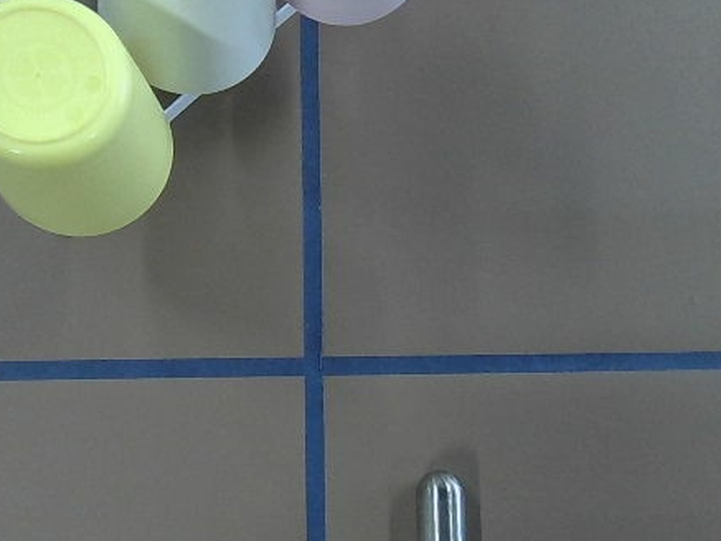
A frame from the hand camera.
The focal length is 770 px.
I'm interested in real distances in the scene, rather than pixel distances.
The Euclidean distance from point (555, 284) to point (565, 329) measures 2.4 cm.
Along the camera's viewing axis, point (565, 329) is 41.4 cm out.
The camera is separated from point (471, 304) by 41.0 cm.
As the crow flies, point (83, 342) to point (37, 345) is 2.3 cm.
